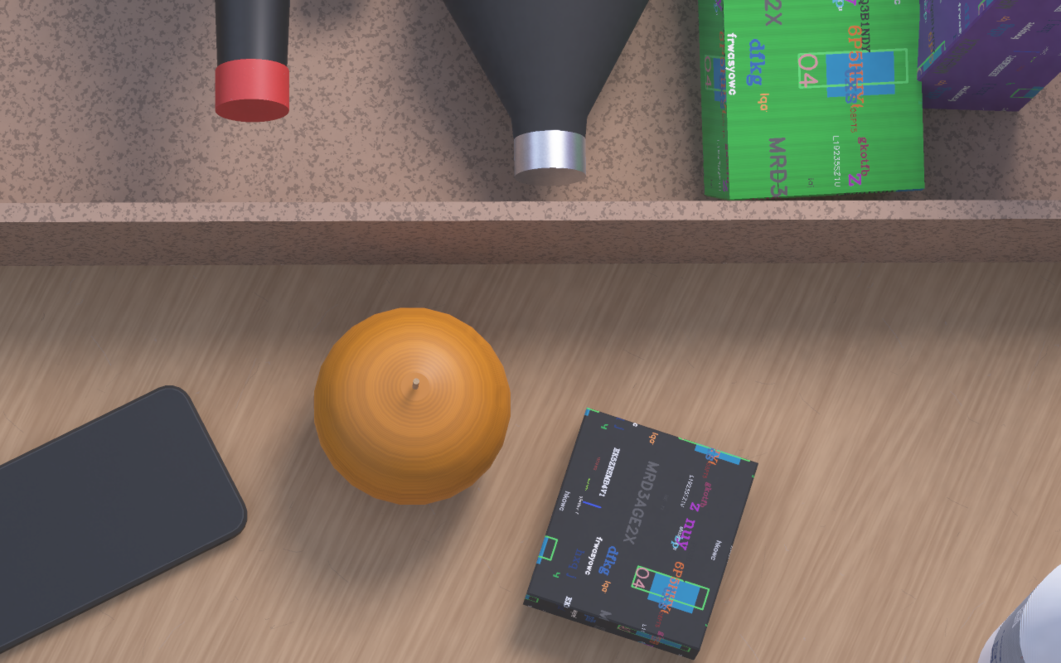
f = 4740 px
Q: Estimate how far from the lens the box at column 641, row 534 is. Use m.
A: 1.96
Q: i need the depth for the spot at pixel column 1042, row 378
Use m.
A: 2.02
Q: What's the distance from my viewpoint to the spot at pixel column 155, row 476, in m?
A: 1.98
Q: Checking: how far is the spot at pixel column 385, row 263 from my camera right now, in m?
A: 2.01
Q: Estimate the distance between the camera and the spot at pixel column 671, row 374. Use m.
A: 2.01
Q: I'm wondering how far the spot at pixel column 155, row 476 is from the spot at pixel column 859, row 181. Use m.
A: 0.32
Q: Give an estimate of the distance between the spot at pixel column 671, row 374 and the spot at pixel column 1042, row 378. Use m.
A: 0.16
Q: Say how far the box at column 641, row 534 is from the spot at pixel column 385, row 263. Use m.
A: 0.16
